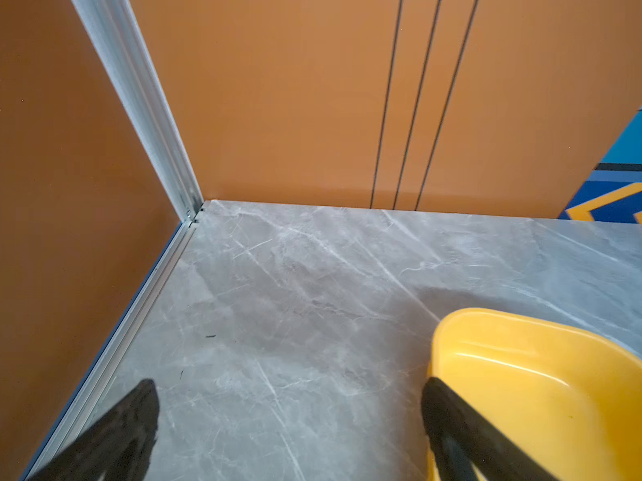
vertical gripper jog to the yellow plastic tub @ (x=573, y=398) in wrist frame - Down by 0.150 meters
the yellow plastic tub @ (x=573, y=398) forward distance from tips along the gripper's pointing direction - 0.100 meters
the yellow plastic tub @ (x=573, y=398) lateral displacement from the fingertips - Right by 0.263 meters
